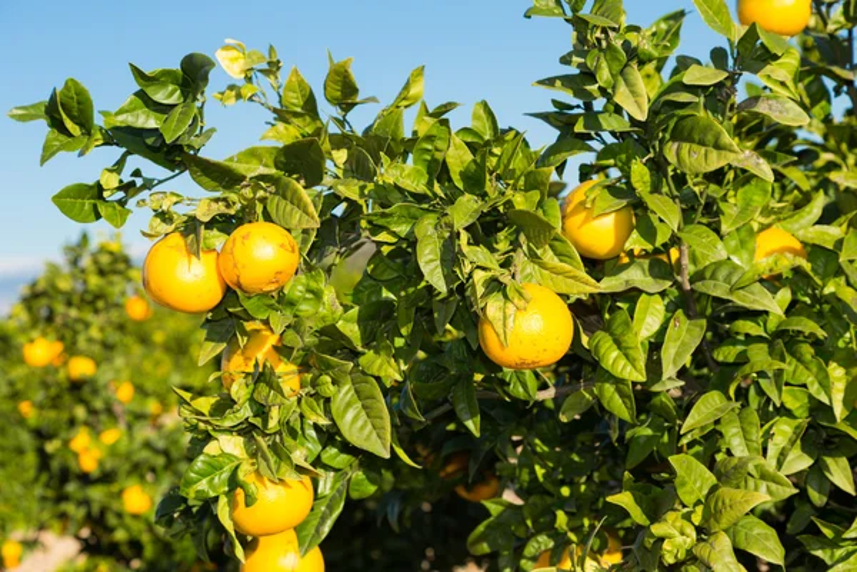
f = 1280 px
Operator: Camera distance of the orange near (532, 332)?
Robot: 101.0 cm
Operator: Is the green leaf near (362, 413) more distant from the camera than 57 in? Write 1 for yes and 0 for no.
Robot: 0
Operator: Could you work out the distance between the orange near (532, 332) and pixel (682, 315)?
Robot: 16.9 cm
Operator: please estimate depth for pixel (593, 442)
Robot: 137.7 cm
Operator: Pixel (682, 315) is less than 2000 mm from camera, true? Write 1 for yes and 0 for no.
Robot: 1
